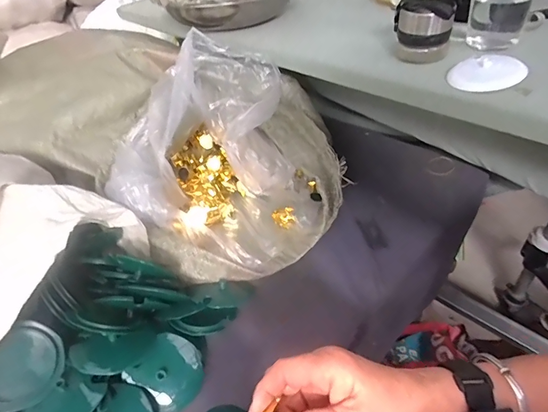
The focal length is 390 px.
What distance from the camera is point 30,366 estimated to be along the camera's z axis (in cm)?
36.3

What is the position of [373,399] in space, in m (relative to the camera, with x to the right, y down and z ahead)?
(0.069, 0.134, 0.269)

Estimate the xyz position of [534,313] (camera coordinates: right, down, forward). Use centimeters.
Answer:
(61.3, 25.1, 91.2)

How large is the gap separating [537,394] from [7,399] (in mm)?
456

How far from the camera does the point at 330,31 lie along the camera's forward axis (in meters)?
0.623

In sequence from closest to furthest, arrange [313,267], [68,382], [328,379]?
[328,379] → [68,382] → [313,267]

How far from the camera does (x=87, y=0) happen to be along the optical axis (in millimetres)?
2118

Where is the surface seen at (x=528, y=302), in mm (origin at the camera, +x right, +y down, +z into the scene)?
(597, 227, 912)

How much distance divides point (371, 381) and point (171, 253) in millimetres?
272

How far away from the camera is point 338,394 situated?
278 millimetres

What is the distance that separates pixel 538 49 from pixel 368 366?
568 mm

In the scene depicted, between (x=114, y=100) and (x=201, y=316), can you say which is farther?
(x=114, y=100)

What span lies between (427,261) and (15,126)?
2.127 feet

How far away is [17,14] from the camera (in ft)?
6.666

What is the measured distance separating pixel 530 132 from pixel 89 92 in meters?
0.607

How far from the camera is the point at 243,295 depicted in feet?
1.516

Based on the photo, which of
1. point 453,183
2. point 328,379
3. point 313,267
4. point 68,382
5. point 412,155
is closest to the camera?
point 328,379

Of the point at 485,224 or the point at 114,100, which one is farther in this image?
the point at 485,224

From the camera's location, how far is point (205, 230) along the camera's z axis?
46.9 cm

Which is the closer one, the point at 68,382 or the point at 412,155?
the point at 68,382

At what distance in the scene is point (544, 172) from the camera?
51.6 centimetres

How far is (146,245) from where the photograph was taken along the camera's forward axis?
0.457 m

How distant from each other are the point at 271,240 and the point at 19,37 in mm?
2235
